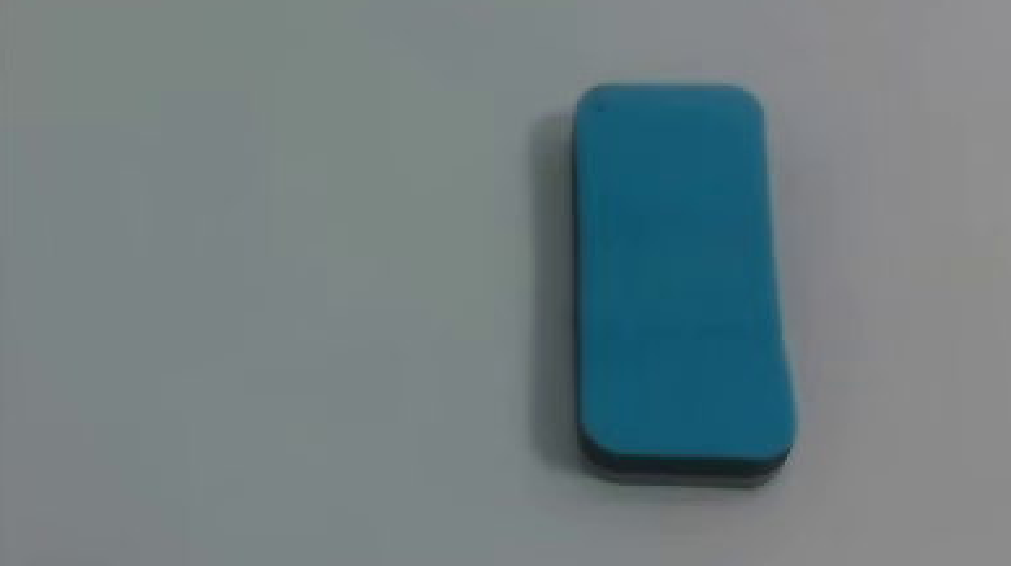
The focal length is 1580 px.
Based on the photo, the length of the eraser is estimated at 105 mm.
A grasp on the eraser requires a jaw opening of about 49 mm.
